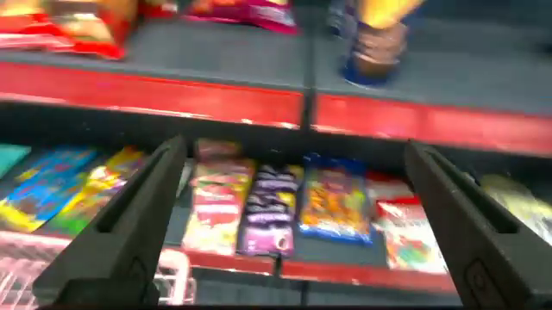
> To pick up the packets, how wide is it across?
Close to 0.124 m.
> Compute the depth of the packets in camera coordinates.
0.689 m from the camera.
